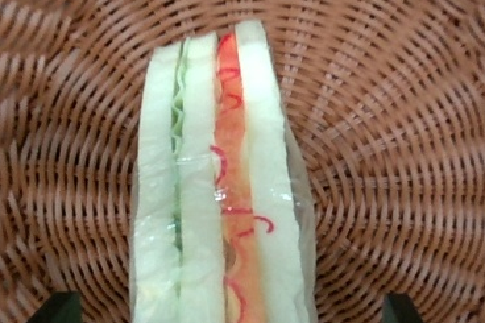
Does the hand have to go higher or lower in its camera image to point at the sandwich at (x=224, y=252)? Reply in plain English.
=> Move the hand up.
